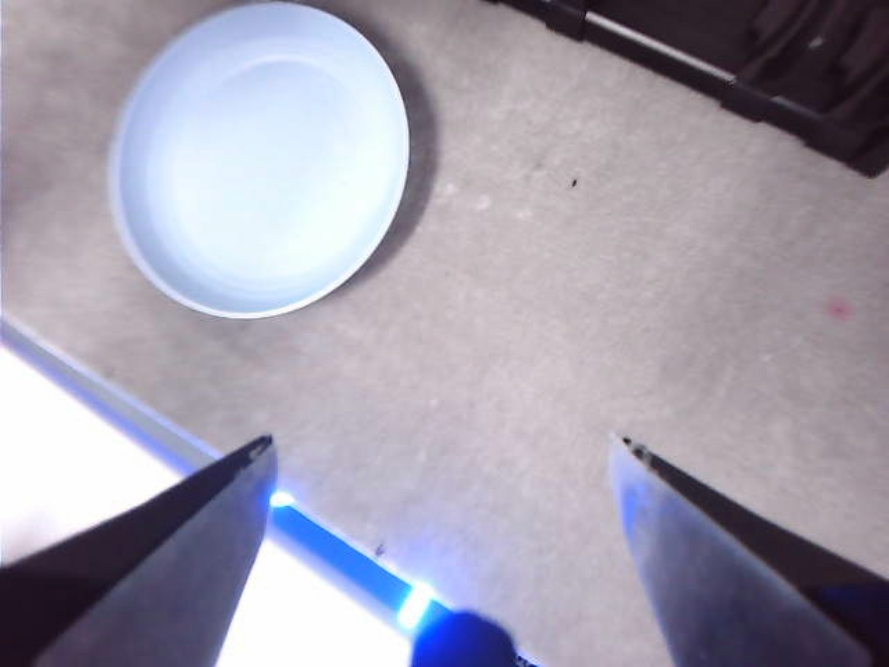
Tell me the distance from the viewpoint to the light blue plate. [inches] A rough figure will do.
about 16 inches

